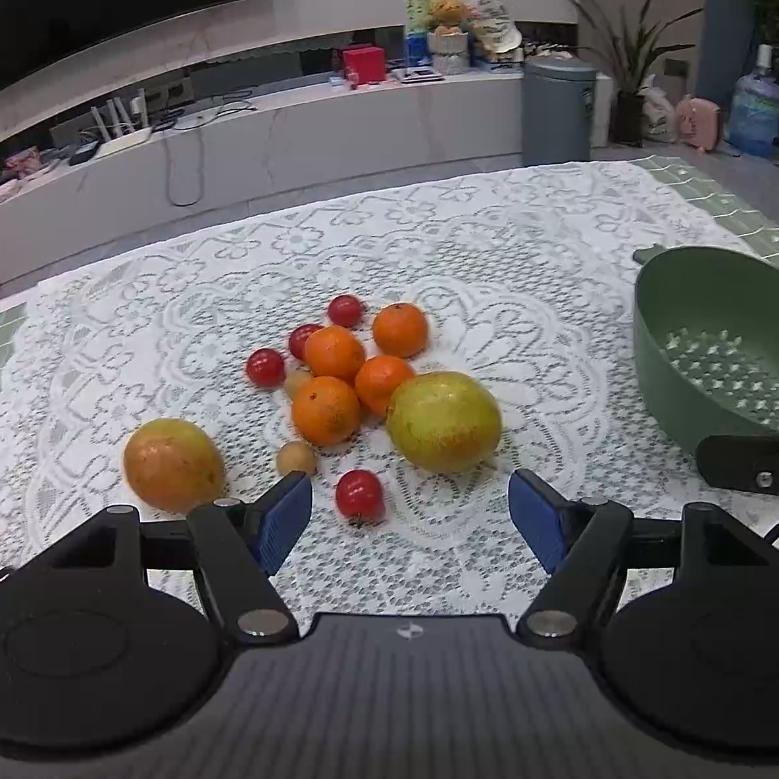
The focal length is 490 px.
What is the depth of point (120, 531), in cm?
8.1
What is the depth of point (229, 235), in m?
0.56
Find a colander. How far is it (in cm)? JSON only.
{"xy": [733, 343], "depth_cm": 37.0}
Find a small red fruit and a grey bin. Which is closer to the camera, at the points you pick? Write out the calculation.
Small red fruit: at (360, 501), depth ≈ 28.0 cm
Grey bin: at (558, 85), depth ≈ 132.7 cm
Comparison: 28.0 < 132.7
Answer: small red fruit
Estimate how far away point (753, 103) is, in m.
1.67
